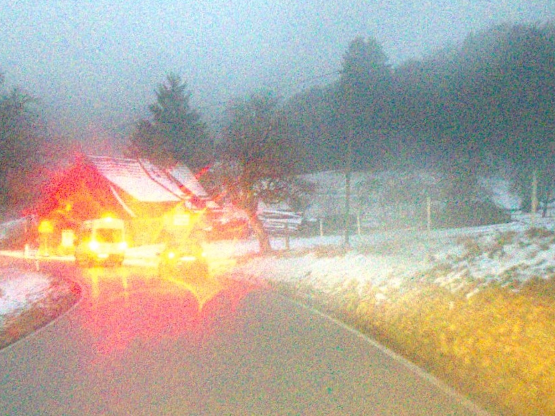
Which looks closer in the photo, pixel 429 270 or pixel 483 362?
pixel 483 362

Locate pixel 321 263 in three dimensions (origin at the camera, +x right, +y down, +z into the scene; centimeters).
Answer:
(138, 164, 3347)

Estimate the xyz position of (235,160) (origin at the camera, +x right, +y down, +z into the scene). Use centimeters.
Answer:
(-185, -205, 4879)

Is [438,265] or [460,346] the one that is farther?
[438,265]

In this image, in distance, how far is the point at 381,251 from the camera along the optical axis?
27.6 metres

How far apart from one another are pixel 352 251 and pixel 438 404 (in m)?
22.2

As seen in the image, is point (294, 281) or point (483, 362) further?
point (294, 281)

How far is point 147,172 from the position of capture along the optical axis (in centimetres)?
5973

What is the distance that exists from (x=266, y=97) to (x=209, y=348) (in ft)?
110

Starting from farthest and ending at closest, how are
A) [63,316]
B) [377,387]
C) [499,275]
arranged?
[63,316], [499,275], [377,387]

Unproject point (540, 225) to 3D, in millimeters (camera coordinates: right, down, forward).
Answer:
(4613, 292, 18908)

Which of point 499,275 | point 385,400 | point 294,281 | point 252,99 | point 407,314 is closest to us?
point 385,400

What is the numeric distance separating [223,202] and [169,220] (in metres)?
3.18

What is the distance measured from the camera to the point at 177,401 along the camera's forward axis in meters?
10.2

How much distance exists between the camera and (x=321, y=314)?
21.8m

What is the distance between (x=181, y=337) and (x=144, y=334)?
0.91m

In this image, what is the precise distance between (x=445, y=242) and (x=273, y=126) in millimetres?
27733

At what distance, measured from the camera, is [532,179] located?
748 inches

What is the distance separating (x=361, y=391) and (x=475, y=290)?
5305mm

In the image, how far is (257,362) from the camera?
530 inches

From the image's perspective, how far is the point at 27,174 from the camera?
5985 cm

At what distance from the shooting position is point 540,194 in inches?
748

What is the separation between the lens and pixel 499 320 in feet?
40.7
